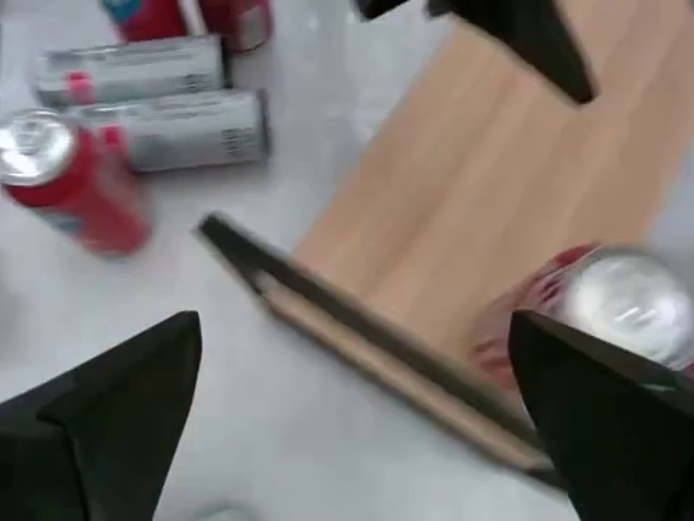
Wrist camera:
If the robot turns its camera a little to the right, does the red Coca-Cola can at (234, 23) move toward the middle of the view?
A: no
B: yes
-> A
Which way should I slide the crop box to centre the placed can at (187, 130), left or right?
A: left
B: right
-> A
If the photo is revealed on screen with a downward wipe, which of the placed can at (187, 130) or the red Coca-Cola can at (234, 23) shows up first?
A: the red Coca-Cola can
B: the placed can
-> A
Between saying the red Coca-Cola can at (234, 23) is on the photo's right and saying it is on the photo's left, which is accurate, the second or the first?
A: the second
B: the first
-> A
